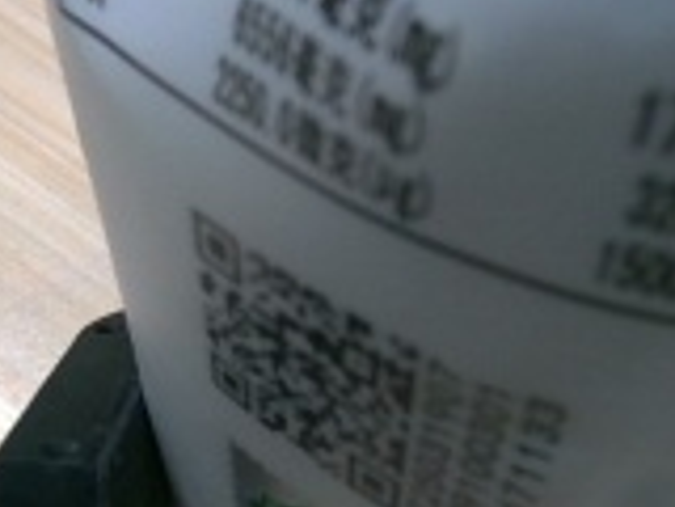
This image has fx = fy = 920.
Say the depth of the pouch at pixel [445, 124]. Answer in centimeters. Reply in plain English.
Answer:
The pouch at pixel [445, 124] is at a depth of 4.3 cm.
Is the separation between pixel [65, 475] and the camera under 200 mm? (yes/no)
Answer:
yes
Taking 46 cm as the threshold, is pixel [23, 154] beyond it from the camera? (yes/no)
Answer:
no
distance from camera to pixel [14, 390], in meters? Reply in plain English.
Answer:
Looking through the camera, pixel [14, 390] is about 0.194 m away.
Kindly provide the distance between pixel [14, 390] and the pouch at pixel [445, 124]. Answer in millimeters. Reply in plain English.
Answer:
The distance of pixel [14, 390] from the pouch at pixel [445, 124] is about 172 mm.
